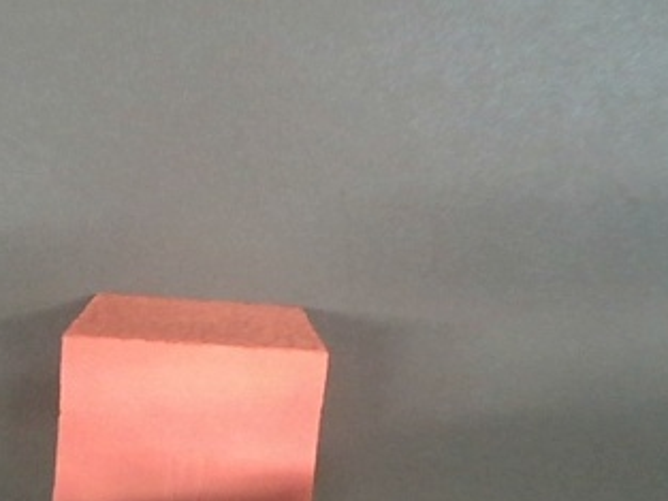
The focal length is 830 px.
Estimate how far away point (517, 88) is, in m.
0.23
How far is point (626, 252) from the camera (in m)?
0.24
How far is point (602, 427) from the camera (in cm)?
24.6
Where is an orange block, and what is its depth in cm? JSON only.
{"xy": [191, 397], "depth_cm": 17.8}
